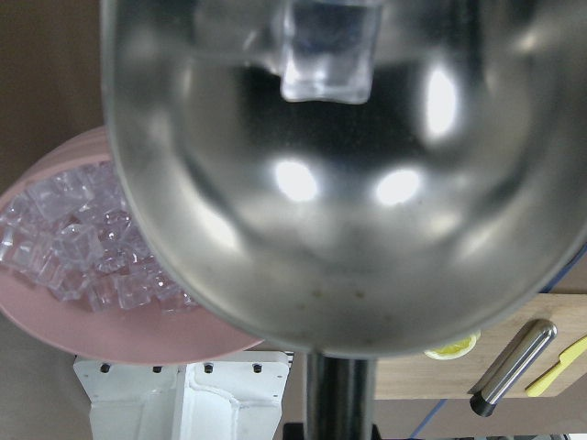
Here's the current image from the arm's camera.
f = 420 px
Could you check which is nearer to the camera, the spot at (x=481, y=96) or the spot at (x=571, y=379)? The spot at (x=481, y=96) is closer.
Tell me the distance from the viewpoint to the spot at (x=215, y=146). (Unit: inches) Maybe 4.5 inches.
What's the distance from my viewpoint to the spot at (x=36, y=321) (inches)? Estimated at 11.0 inches.
Can you tell if the spot at (x=240, y=398) is more than 10 inches away from the camera? (yes/no) Yes.
What's the depth of the spot at (x=416, y=218) in this frame (inches)? Its depth is about 4.6 inches.
